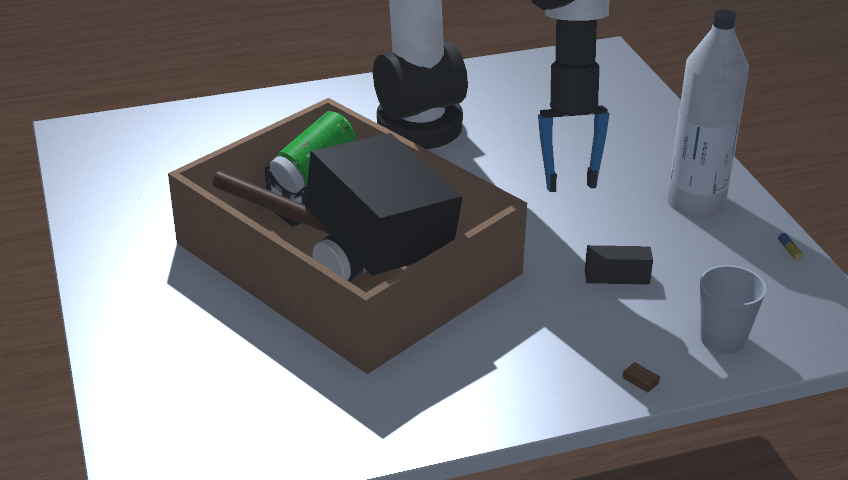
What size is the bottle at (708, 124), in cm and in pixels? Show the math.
Real span ≈ 31.5 cm
Edge pixels: (696, 216), (725, 10)
Apparent span = √((725 − 696)² + (216 − 10)²) = 208 px
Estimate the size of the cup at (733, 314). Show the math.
Real span ≈ 11.4 cm
Edge pixels: (733, 265), (733, 353)
Apparent span = 353 − 265 = 88 px
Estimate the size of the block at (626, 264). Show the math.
Real span ≈ 9.2 cm
Edge pixels: (585, 264), (652, 265)
Apparent span = √((652 − 585)² + (265 − 264)²) = 67 px
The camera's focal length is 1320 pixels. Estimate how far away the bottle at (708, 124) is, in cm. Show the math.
Depth = focal length × real span / apparent span = 1320 × 31.5 / 208 = 199.9 cm
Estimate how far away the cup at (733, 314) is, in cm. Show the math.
Depth = focal length × real span / apparent span = 1320 × 11.4 / 88 = 171.0 cm
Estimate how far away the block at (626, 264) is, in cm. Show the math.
Depth = focal length × real span / apparent span = 1320 × 9.2 / 67 = 181.3 cm
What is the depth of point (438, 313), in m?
1.735
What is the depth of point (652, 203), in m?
1.993
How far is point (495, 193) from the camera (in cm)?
180.1
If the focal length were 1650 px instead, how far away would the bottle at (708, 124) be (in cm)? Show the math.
Depth = focal length × real span / apparent span = 1650 × 31.5 / 208 = 249.9 cm
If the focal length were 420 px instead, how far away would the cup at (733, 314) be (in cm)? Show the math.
Depth = focal length × real span / apparent span = 420 × 11.4 / 88 = 54.4 cm
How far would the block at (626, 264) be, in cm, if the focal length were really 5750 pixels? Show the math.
Depth = focal length × real span / apparent span = 5750 × 9.2 / 67 = 789.6 cm
